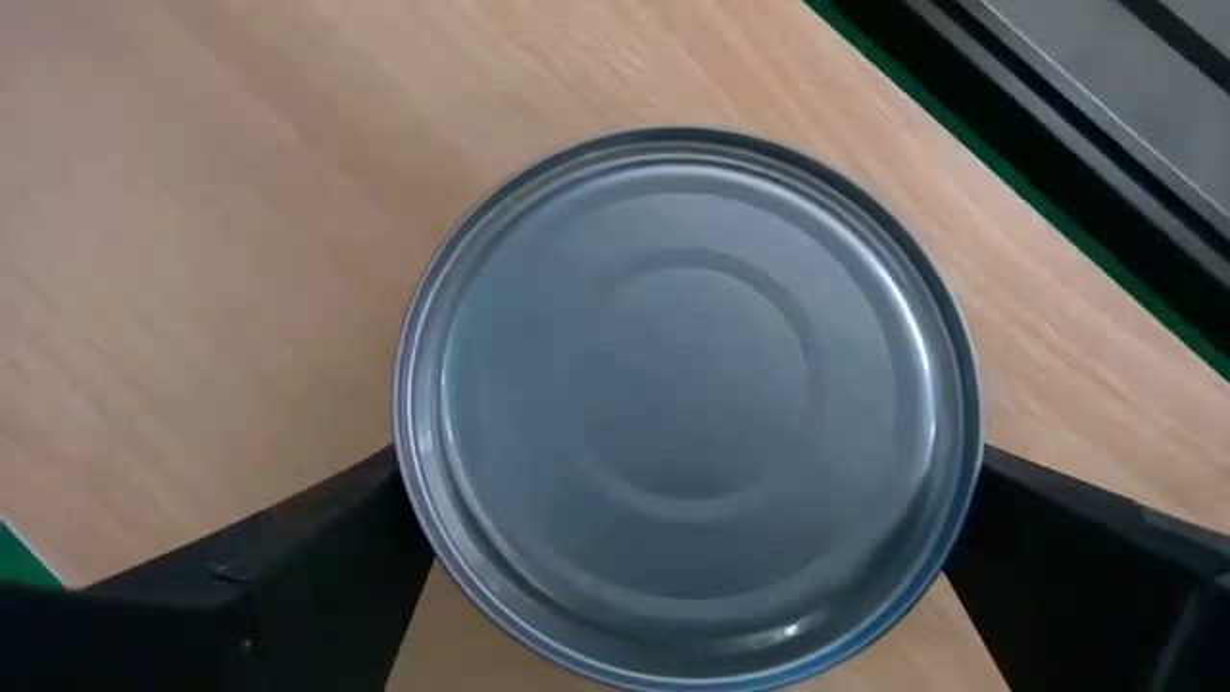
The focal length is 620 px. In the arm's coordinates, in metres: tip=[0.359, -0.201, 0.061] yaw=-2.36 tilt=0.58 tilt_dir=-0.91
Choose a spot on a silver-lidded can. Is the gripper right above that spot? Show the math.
Silver-lidded can: pixel (685, 393)
Spot straight below the gripper: (680, 454)
Error right in the picture: about -0.002 m
Error up in the picture: about 0.008 m
Picture right, in the arm's axes = (cos(yaw), sin(yaw)) = (cos(-2.36), sin(-2.36)) = (-0.710, -0.704)
Picture up, in the arm's axes = (-sin(yaw), cos(yaw)) = (0.704, -0.710)
Move = error right * picture right + error up * picture up = -0.002 * (-0.710, -0.704) + 0.008 * (0.704, -0.710) = (0.007, -0.004) m
Goal = tip + move = (0.359, -0.201) + (0.007, -0.004) = (0.366, -0.205) m
Length of the move = sqrt(0.007^2 + (-0.004)^2) = 0.008 m
Lined up (within 0.02 m)? 0.008 < 0.02, so yes
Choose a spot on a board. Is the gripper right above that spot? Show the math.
Board: pixel (193, 193)
Spot straight below the gripper: (680, 454)
Error right in the picture: about -0.101 m
Error up in the picture: about 0.055 m
Picture right, in the arm's axes = (cos(yaw), sin(yaw)) = (cos(-2.36), sin(-2.36)) = (-0.710, -0.704)
Picture up, in the arm's axes = (-sin(yaw), cos(yaw)) = (0.704, -0.710)
Move = error right * picture right + error up * picture up = -0.101 * (-0.710, -0.704) + 0.055 * (0.704, -0.710) = (0.110, 0.032) m
Goal = tip + move = (0.359, -0.201) + (0.110, 0.032) = (0.469, -0.169) m
Length of the move = sqrt(0.110^2 + 0.032^2) = 0.115 m
Lined up (within 0.02 m)? 0.115 >= 0.02, so no
